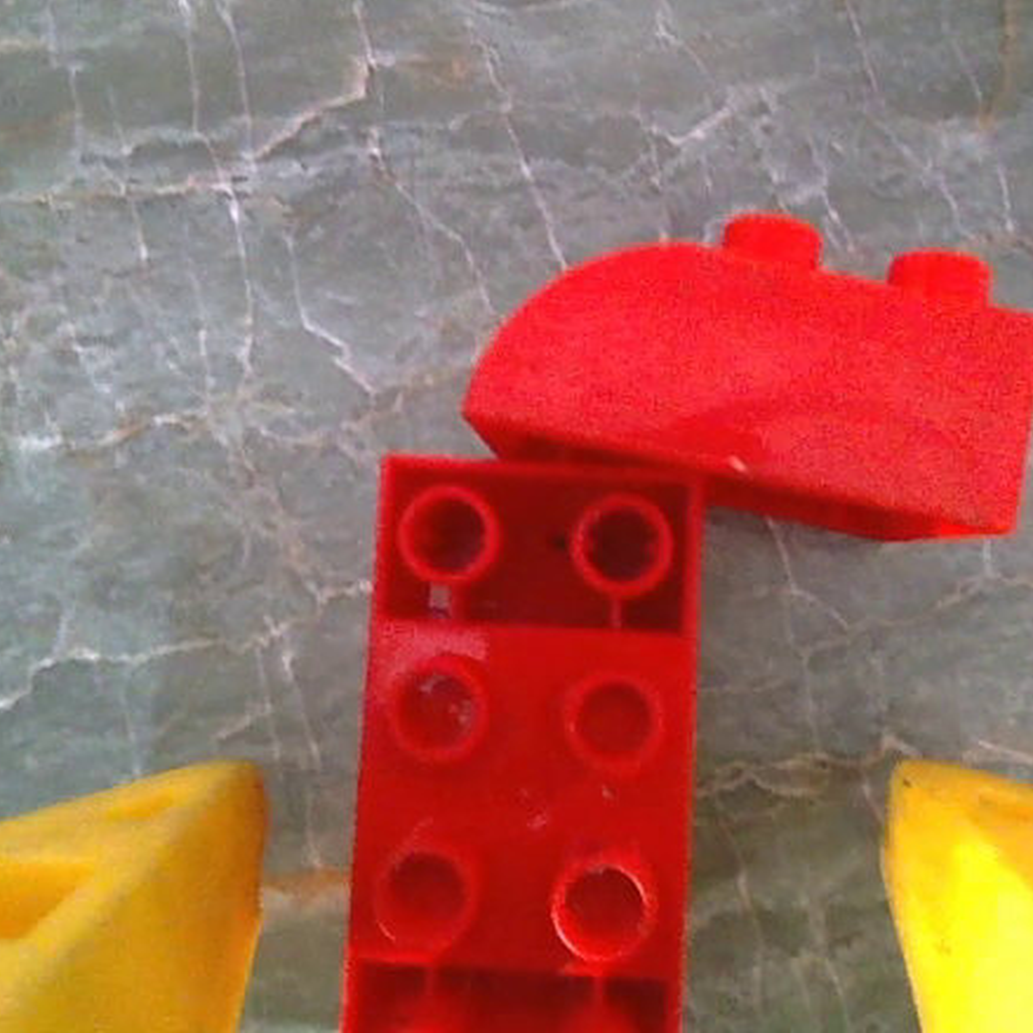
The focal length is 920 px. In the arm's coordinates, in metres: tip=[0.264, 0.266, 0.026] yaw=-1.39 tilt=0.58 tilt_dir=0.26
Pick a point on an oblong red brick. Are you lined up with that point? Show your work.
Oblong red brick: at (530, 754)
Going straight down, the gripper lands at: (578, 806)
Offset right in the image ≈ -0.004 m
Offset up in the image ≈ 0.007 m
Image right, in the arm's axes = (cos(yaw), sin(yaw)) = (cos(-1.39), sin(-1.39)) = (0.180, -0.984)
Image up, in the arm's axes = (-sin(yaw), cos(yaw)) = (0.984, 0.180)
Move = offset right × image right + offset up × image up = -0.004 × (0.180, -0.984) + 0.007 × (0.984, 0.180) = (0.006, 0.005) m
Goal = tip + move = (0.264, 0.266) + (0.006, 0.005) = (0.270, 0.271) m
Length of the move = √(0.006² + 0.005²) = 0.008 m
Lined up (within 0.02 m)? 0.008 < 0.02, so yes
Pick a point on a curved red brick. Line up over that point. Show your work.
Curved red brick: at (754, 398)
Going straight down, the gripper lands at: (578, 806)
Offset right in the image ≈ 0.016 m
Offset up in the image ≈ 0.038 m
Image right, in the arm's axes = (cos(yaw), sin(yaw)) = (cos(-1.39), sin(-1.39)) = (0.180, -0.984)
Image up, in the arm's axes = (-sin(yaw), cos(yaw)) = (0.984, 0.180)
Move = offset right × image right + offset up × image up = 0.016 × (0.180, -0.984) + 0.038 × (0.984, 0.180) = (0.040, -0.009) m
Goal = tip + move = (0.264, 0.266) + (0.040, -0.009) = (0.304, 0.257) m
Length of the move = √(0.040² + (-0.009)²) = 0.041 m
Lined up before moving (within 0.02 m)? 0.041 ≥ 0.02, so no
